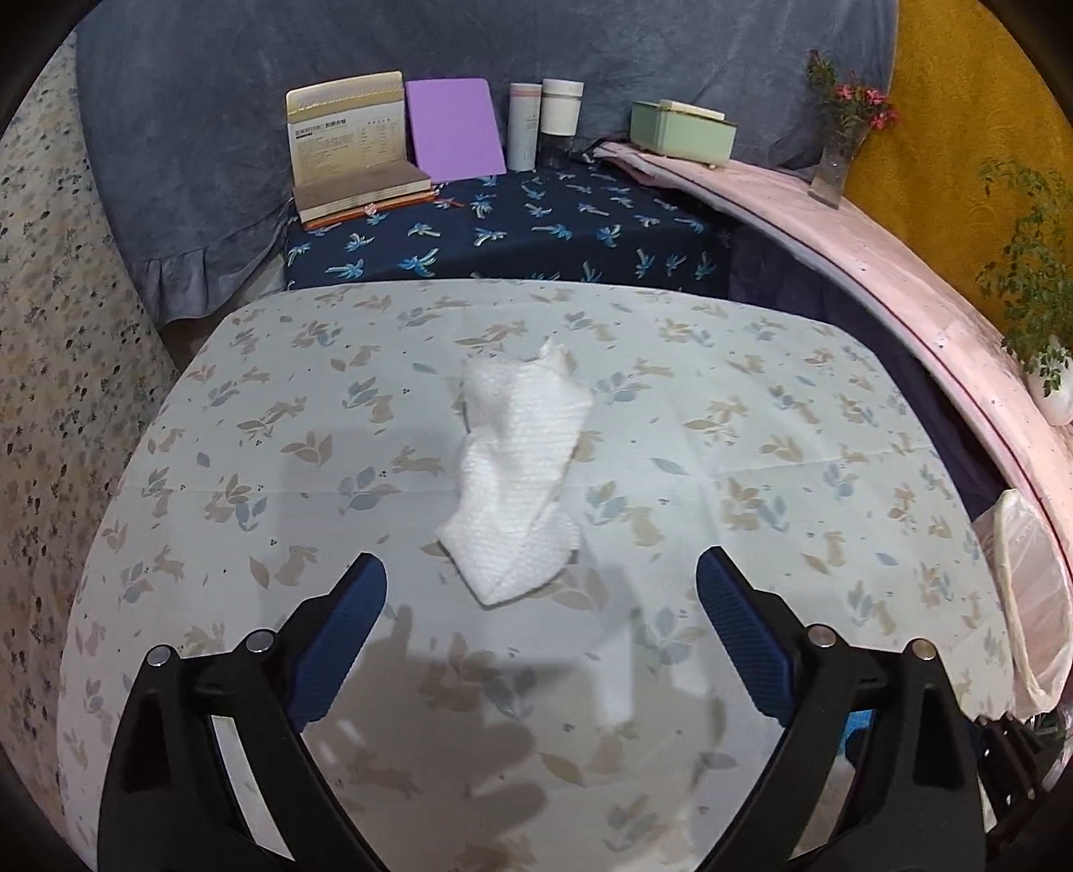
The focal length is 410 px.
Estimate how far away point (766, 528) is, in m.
0.20
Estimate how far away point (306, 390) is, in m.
0.24
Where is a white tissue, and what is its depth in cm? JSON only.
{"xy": [508, 537], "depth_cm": 17.1}
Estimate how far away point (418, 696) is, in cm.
13.5
